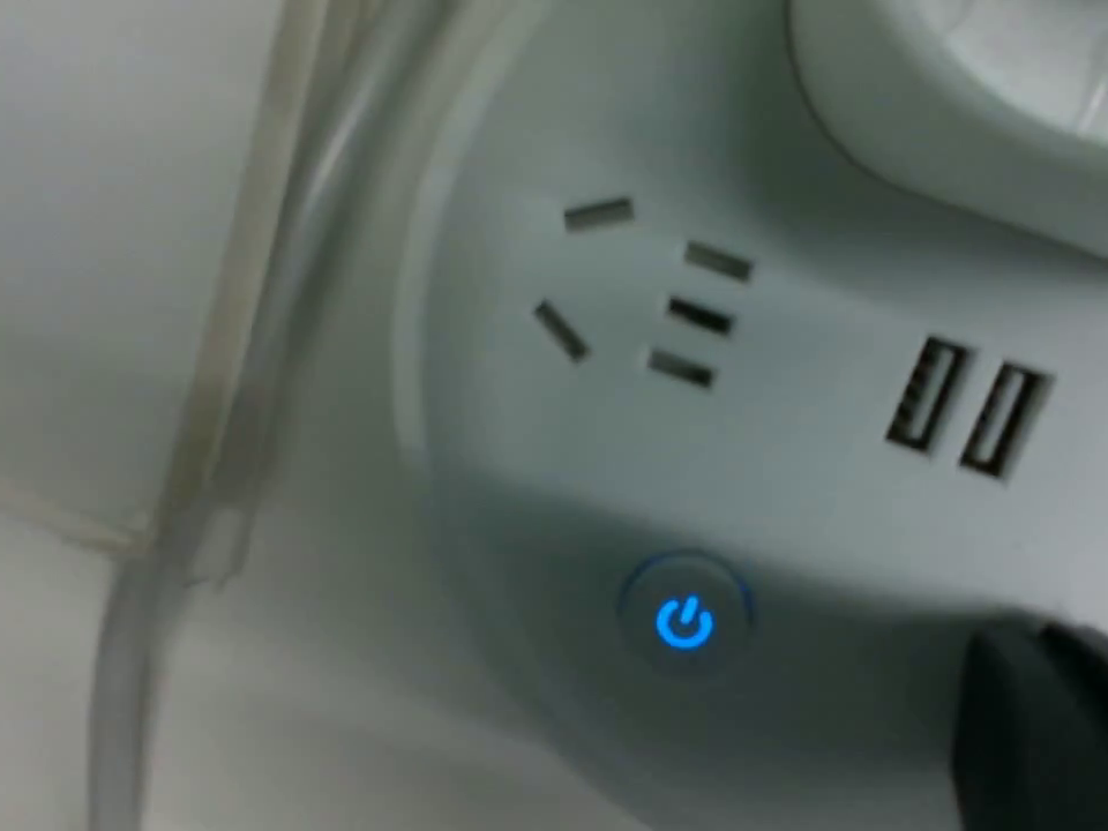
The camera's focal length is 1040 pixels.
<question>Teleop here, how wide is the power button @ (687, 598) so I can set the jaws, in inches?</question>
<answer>about 0.6 in</answer>
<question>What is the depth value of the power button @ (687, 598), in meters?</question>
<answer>about 0.124 m</answer>
